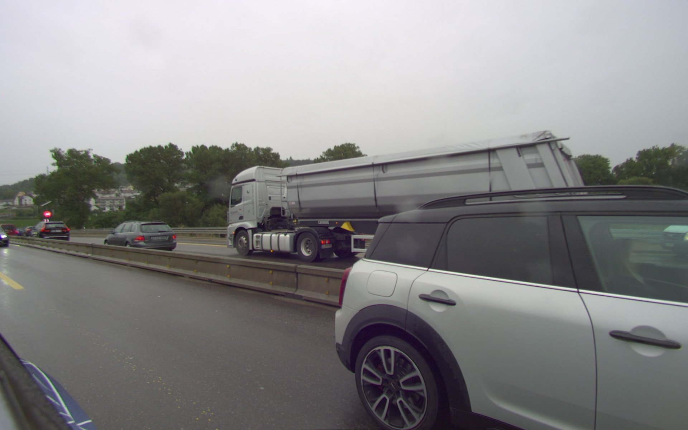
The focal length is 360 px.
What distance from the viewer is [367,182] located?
34.7ft

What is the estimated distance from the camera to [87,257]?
14.4 meters

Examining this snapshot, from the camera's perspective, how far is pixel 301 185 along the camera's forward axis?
12.3 meters

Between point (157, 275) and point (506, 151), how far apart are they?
945 cm

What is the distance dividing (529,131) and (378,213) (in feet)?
21.4

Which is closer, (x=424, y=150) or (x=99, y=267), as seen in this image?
(x=424, y=150)

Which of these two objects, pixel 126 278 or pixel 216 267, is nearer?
pixel 216 267

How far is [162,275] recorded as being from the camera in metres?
9.68

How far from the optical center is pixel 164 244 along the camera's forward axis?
13.8 m

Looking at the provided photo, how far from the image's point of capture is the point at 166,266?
966cm

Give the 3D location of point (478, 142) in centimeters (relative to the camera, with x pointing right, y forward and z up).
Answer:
(336, 857, 167)

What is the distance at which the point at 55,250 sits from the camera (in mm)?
18343

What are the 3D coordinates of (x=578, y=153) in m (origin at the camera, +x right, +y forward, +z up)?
(4.80, 7.16, 1.18)

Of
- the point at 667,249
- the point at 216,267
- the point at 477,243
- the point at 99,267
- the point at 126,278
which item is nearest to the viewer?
the point at 477,243

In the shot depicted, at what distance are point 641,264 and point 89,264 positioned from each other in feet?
50.2

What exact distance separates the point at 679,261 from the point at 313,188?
10041mm

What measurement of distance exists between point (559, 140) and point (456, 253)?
18.1ft

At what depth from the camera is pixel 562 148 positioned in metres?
7.38

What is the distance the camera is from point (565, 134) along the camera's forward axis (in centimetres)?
726

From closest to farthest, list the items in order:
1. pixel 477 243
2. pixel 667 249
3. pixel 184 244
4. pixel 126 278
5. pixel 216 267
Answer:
pixel 477 243
pixel 667 249
pixel 216 267
pixel 126 278
pixel 184 244

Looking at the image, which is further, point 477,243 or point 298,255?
point 298,255

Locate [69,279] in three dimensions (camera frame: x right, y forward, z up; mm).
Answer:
(-7062, 9383, -1674)

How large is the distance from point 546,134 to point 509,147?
78 cm
